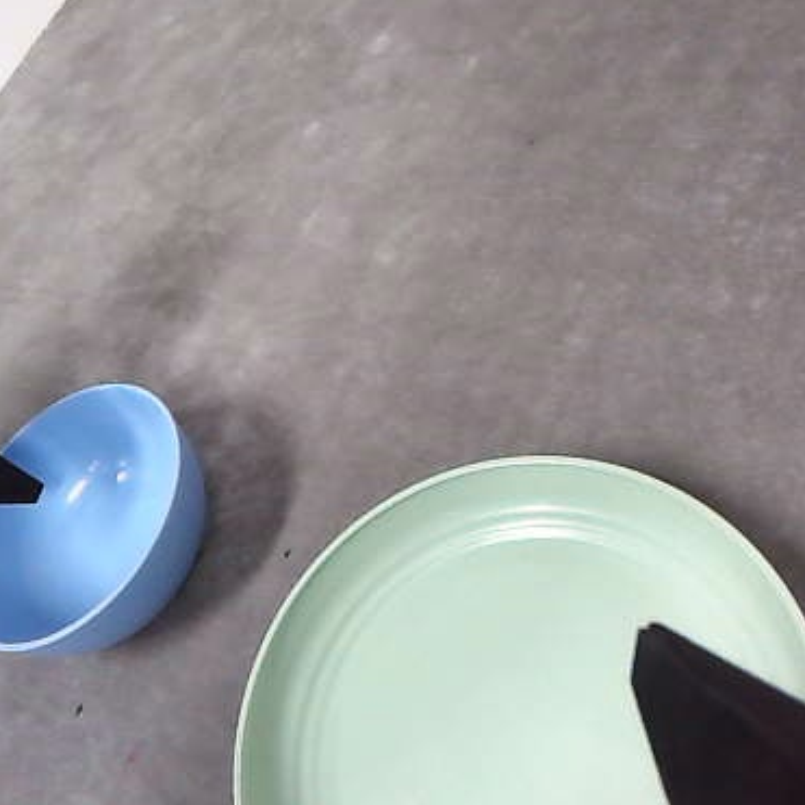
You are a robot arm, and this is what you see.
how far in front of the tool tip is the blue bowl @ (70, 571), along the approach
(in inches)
Approx. 12.6in.
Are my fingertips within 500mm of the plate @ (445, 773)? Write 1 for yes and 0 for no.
1
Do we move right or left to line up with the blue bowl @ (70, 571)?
Left.
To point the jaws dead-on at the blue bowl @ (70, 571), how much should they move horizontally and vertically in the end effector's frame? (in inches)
Left 4.0in; down 6.8in.
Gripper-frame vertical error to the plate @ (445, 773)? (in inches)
Down 6.5in.
